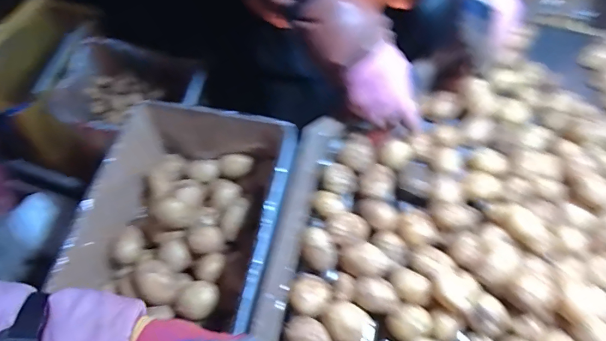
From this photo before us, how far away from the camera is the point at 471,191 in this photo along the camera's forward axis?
0.646 metres

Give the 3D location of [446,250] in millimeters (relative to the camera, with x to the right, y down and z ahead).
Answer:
(201, 111, 598)

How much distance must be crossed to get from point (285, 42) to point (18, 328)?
69.5 cm

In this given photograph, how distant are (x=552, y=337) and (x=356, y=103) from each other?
39.5 cm

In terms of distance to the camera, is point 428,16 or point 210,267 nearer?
point 210,267

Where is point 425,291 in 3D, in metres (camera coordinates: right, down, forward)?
(0.158, 0.156, 0.551)

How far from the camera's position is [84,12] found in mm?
926

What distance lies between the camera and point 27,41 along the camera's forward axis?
0.955 meters

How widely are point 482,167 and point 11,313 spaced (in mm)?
619

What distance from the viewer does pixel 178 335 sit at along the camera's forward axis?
39.1cm

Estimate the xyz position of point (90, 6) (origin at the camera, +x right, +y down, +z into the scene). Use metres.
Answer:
(-0.456, -0.352, 0.908)

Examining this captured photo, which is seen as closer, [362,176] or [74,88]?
[362,176]

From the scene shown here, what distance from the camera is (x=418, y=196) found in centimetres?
64.2

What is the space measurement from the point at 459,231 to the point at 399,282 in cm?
11.9

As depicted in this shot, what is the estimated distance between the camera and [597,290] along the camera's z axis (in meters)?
0.566

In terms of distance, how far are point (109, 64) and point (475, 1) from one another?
0.733m

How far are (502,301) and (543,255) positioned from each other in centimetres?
9.7

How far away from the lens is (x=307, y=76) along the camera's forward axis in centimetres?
95.8

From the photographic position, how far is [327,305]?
1.768 ft

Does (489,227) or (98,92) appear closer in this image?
(489,227)

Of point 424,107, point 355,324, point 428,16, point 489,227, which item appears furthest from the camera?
point 428,16

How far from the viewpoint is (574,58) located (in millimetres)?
825

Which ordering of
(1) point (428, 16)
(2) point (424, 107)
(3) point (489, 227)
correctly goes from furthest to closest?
1. (1) point (428, 16)
2. (2) point (424, 107)
3. (3) point (489, 227)
